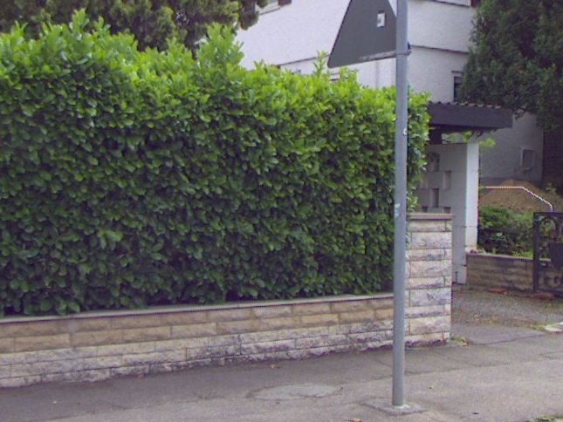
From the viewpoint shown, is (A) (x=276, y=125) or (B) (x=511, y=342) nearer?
(A) (x=276, y=125)

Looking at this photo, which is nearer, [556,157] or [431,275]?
[431,275]

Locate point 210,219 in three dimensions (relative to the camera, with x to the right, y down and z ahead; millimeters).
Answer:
(-538, 57, 6453)

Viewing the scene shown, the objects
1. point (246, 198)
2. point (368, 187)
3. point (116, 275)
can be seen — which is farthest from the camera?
point (368, 187)

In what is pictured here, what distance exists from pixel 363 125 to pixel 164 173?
188 cm

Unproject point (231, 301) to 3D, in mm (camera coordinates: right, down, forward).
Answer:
(-396, 670, 6699)

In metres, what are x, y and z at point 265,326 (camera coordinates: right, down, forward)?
(-0.14, 0.88, 6.95)

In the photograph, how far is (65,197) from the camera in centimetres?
577

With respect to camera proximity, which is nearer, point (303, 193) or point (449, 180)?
point (303, 193)

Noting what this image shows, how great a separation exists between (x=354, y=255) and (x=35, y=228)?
291 centimetres

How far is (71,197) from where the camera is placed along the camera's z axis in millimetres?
5764

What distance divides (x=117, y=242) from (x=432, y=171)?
7830mm

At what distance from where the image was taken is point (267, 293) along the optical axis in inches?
285

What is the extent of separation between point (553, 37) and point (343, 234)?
33.8ft

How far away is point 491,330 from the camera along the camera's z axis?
8.64m

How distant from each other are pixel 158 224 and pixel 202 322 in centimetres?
84

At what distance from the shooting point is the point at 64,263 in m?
5.86

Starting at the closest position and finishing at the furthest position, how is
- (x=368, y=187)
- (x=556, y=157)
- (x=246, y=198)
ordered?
1. (x=246, y=198)
2. (x=368, y=187)
3. (x=556, y=157)

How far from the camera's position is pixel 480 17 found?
698 inches

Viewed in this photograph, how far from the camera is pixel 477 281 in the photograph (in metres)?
12.4

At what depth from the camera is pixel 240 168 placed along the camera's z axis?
6.56 metres

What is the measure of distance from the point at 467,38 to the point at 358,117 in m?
13.5

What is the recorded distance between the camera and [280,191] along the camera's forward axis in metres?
6.87
